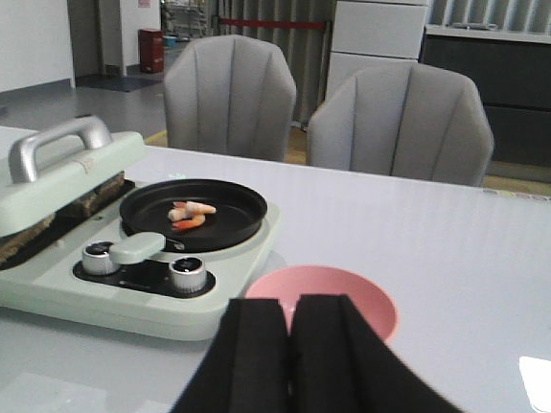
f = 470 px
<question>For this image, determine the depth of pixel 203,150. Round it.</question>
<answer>74 in</answer>
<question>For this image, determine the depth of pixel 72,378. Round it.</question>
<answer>16 in</answer>
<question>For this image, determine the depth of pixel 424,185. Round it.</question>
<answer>34 in</answer>
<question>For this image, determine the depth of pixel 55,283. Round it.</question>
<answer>16 in</answer>
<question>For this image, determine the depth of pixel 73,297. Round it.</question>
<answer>16 in</answer>
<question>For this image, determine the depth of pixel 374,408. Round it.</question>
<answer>3 in</answer>
